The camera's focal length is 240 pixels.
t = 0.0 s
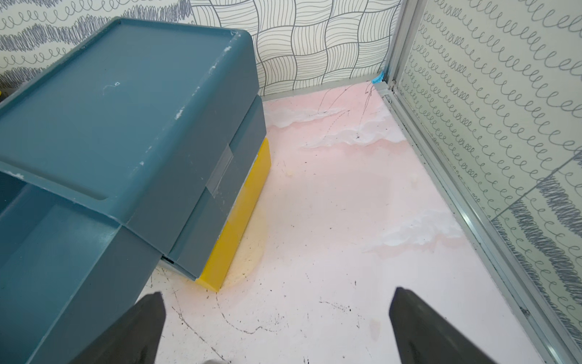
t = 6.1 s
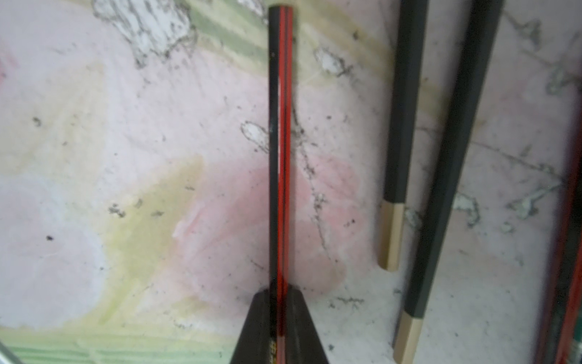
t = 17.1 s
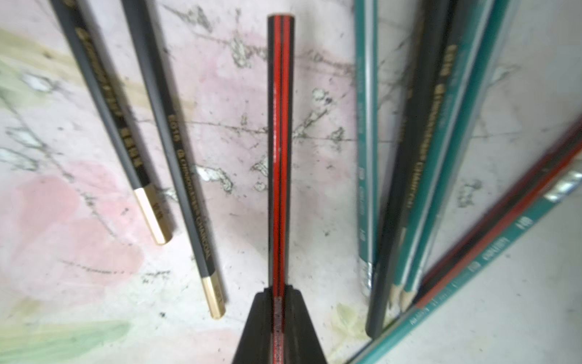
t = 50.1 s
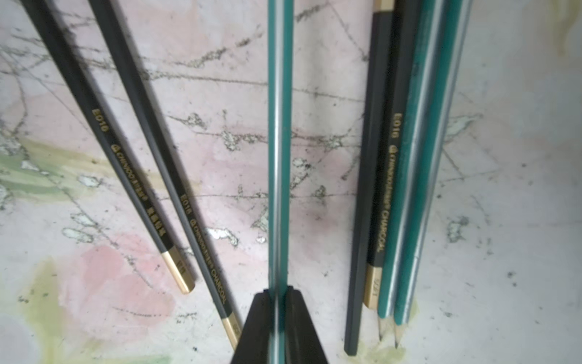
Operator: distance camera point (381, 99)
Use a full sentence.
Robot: In this image, the depth of point (381, 99) is roughly 3.6 inches.
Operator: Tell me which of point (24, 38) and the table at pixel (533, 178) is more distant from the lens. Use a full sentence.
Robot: Comparing the table at pixel (533, 178) and point (24, 38), the more distant object is the table at pixel (533, 178).
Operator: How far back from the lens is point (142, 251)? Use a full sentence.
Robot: The photo places point (142, 251) at a depth of 4.8 inches.
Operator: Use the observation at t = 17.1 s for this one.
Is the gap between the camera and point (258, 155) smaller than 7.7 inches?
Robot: Yes.
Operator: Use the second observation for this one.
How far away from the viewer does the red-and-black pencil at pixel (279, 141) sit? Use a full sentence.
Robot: Measured from the camera, the red-and-black pencil at pixel (279, 141) is 3.0 inches away.
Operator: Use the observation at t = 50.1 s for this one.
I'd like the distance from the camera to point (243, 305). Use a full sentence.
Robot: From where the picture was taken, point (243, 305) is about 5.3 inches away.
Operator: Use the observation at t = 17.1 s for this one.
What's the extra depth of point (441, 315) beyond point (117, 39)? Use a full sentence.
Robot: Seen from the camera, point (441, 315) lies further off than point (117, 39) by about 2.7 inches.
